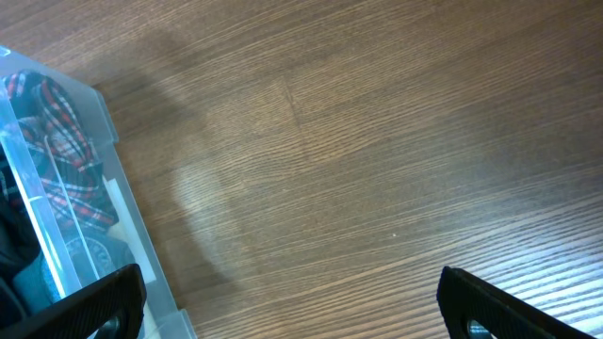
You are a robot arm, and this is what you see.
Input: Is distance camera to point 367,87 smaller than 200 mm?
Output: no
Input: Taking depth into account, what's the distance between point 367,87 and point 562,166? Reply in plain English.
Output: Approximately 200 mm.
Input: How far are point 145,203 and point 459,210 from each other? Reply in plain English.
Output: ~335 mm
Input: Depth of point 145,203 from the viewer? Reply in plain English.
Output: The camera is 344 mm from point 145,203.
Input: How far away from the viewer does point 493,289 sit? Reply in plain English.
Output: Roughly 75 mm.
